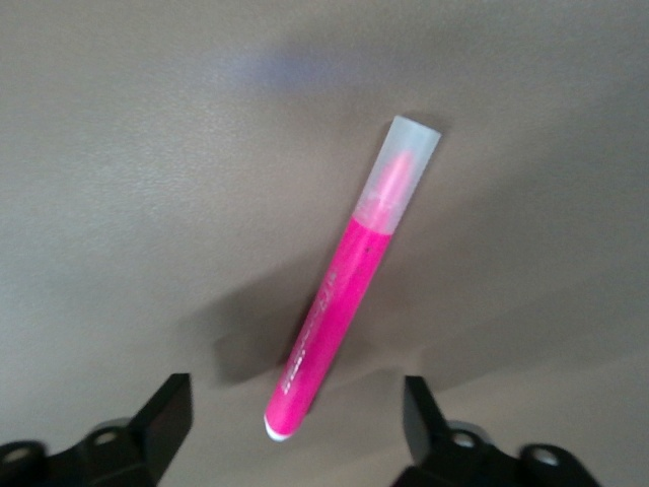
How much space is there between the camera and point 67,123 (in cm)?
13.6

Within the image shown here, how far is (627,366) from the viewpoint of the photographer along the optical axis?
0.514ft

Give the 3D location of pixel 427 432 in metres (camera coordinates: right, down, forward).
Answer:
(0.030, 0.055, 0.115)

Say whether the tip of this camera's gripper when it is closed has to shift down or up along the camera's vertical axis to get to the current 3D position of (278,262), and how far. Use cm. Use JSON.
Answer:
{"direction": "up", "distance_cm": 5.3}

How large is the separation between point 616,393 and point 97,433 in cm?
19.1

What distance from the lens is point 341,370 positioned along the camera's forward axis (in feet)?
0.539

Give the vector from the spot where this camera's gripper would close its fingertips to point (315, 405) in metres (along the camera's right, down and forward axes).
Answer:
(0.006, 0.010, 0.007)

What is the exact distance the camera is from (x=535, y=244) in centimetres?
14.2

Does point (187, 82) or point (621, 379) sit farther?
point (621, 379)

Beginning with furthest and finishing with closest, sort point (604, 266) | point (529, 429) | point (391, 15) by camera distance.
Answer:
point (529, 429), point (604, 266), point (391, 15)

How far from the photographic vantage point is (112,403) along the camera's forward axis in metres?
0.175

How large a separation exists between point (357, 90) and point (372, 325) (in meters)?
0.087

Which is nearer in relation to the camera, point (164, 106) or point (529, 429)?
point (164, 106)

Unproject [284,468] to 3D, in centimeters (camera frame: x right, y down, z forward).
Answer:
(-2.0, 10.5, 18.3)

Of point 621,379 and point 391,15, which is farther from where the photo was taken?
point 621,379

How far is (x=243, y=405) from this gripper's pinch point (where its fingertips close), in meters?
0.029

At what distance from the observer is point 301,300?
15.4cm

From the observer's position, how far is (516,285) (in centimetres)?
14.8

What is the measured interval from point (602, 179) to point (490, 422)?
10.8 cm

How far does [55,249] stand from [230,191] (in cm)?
7.5

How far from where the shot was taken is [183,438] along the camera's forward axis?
0.467ft

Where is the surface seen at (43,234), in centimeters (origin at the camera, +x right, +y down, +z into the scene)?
(-11.0, -0.4, 15.0)

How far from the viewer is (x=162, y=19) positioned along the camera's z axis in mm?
124

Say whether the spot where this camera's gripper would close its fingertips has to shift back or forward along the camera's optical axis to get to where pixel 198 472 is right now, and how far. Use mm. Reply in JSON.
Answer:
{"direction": "forward", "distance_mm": 22}

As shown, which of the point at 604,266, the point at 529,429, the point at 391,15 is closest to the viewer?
the point at 391,15

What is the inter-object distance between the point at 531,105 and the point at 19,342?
0.221 meters

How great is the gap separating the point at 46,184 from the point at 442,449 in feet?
0.524
